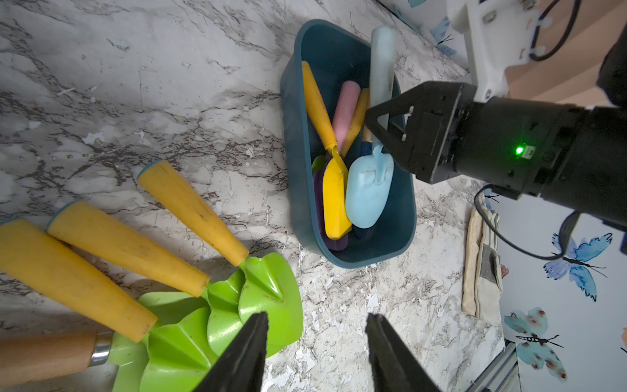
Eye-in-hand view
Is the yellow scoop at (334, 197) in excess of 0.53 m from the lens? no
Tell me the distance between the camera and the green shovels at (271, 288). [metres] roughly 0.207 m
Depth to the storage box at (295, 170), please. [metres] roughly 0.229 m
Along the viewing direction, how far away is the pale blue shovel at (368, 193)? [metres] roughly 0.241 m
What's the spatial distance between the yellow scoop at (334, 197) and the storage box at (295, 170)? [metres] roughly 0.053 m
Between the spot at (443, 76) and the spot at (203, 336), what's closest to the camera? the spot at (203, 336)
